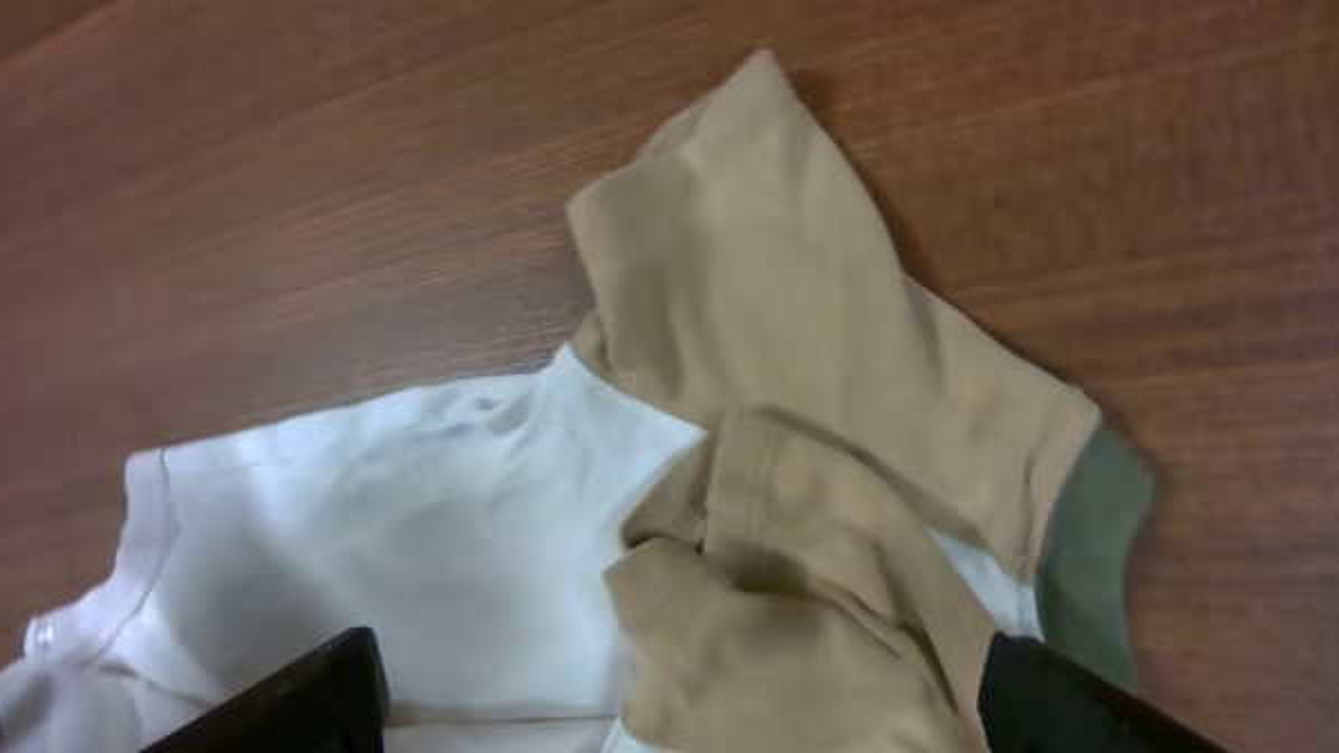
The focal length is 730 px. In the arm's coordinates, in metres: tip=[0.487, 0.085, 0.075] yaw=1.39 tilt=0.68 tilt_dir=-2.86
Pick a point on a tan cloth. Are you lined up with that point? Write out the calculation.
Tan cloth: at (809, 626)
Where the gripper would land if lowered vertically: (817, 607)
Offset right in the image ≈ -0.002 m
Offset up in the image ≈ -0.004 m
Image right, in the arm's axes = (cos(yaw), sin(yaw)) = (cos(1.39), sin(1.39)) = (0.180, 0.984)
Image up, in the arm's axes = (-sin(yaw), cos(yaw)) = (-0.984, 0.180)
Move = offset right × image right + offset up × image up = -0.002 × (0.180, 0.984) + (-0.004) × (-0.984, 0.180) = (0.004, -0.003) m
Target = tip + move = (0.487, 0.085) + (0.004, -0.003) = (0.491, 0.082) m
Length of the move = √(0.004² + (-0.003)²) = 0.005 m
Lined up (within 0.02 m)? 0.005 < 0.02, so yes
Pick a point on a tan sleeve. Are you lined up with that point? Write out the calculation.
Tan sleeve: at (764, 312)
Where the gripper would land if lowered vertically: (817, 607)
Offset right in the image ≈ -0.013 m
Offset up in the image ≈ 0.073 m
Image right, in the arm's axes = (cos(yaw), sin(yaw)) = (cos(1.39), sin(1.39)) = (0.180, 0.984)
Image up, in the arm's axes = (-sin(yaw), cos(yaw)) = (-0.984, 0.180)
Move = offset right × image right + offset up × image up = -0.013 × (0.180, 0.984) + 0.073 × (-0.984, 0.180) = (-0.074, 0.000) m
Target = tip + move = (0.487, 0.085) + (-0.074, 0.000) = (0.413, 0.085) m
Length of the move = √((-0.074)² + 0.000²) = 0.074 m
Lined up (within 0.02 m)? 0.074 ≥ 0.02, so no
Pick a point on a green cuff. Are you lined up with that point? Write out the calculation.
Green cuff: at (1102, 505)
Where the gripper would land if lowered vertically: (817, 607)
Offset right in the image ≈ 0.061 m
Offset up in the image ≈ 0.022 m
Image right, in the arm's axes = (cos(yaw), sin(yaw)) = (cos(1.39), sin(1.39)) = (0.180, 0.984)
Image up, in the arm's axes = (-sin(yaw), cos(yaw)) = (-0.984, 0.180)
Move = offset right × image right + offset up × image up = 0.061 × (0.180, 0.984) + 0.022 × (-0.984, 0.180) = (-0.011, 0.064) m
Target = tip + move = (0.487, 0.085) + (-0.011, 0.064) = (0.476, 0.149) m
Length of the move = √((-0.011)² + 0.064²) = 0.065 m
Lined up (within 0.02 m)? 0.065 ≥ 0.02, so no
